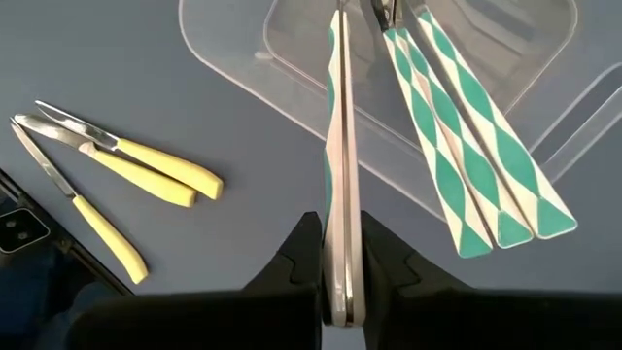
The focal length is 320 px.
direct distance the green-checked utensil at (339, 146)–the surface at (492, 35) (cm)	16.1
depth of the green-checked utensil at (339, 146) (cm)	9.4
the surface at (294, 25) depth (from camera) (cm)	22.5
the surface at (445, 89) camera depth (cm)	15.1
